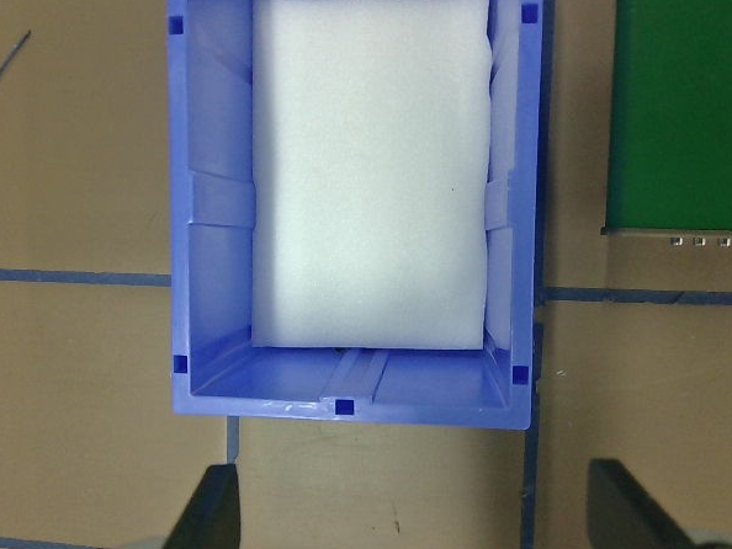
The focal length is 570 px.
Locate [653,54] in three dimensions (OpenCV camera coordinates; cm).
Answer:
(17.5, -13.4, 34.5)

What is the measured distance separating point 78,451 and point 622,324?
1.497 ft

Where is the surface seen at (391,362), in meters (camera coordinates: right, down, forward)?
(0.018, 0.061, 0.396)

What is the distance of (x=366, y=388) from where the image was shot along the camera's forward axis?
0.335m

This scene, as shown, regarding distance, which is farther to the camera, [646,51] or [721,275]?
[721,275]

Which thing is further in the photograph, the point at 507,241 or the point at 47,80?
the point at 47,80

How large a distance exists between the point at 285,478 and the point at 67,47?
394mm

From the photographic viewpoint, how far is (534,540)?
446 mm

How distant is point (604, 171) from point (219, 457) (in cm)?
37.7

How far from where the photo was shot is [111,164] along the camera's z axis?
0.464 meters

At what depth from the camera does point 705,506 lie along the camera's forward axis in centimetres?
43.0

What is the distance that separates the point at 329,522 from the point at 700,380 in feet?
1.007

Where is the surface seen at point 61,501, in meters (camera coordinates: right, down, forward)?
(-0.263, 0.196, 0.492)

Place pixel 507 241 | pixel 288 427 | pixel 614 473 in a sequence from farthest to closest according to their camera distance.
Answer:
pixel 288 427 > pixel 507 241 > pixel 614 473

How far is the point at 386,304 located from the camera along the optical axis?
41.3 cm

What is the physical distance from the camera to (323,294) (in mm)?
417

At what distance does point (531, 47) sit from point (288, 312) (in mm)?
239

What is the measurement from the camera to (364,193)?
411 millimetres

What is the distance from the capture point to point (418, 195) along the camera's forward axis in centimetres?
40.7

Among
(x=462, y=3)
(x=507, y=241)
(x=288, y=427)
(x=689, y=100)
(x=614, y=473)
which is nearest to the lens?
(x=614, y=473)

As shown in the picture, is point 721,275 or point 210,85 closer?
point 210,85

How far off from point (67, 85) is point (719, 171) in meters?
0.483

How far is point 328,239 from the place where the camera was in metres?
0.415
